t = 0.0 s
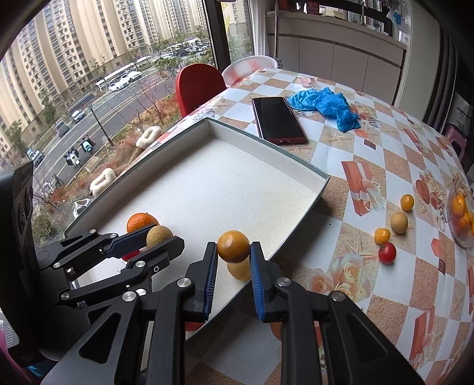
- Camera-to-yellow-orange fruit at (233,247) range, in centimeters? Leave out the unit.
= 11.1
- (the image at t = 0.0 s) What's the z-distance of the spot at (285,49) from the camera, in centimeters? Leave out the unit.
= 105.9
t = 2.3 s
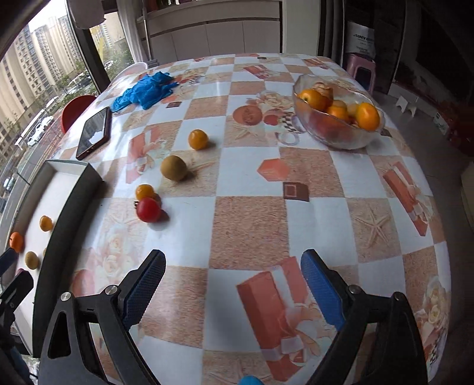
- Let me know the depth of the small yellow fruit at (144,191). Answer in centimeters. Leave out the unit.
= 15.9
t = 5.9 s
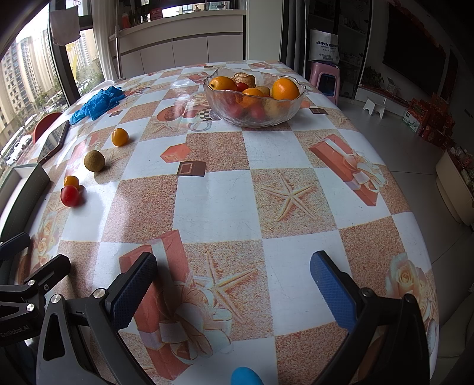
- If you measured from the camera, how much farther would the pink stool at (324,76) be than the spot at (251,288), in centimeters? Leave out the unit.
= 105.1
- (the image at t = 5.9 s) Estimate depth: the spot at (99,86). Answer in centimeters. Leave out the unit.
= 84.5
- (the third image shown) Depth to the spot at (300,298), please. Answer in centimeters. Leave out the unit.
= 9.7
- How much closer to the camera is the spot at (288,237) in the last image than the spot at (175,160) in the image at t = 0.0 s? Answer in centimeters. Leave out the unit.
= 14.3
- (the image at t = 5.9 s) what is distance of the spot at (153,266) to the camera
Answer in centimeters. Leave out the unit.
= 10.4
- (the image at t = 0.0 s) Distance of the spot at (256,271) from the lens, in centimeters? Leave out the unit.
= 8.9
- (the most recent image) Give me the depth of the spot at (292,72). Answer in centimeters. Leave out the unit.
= 36.4
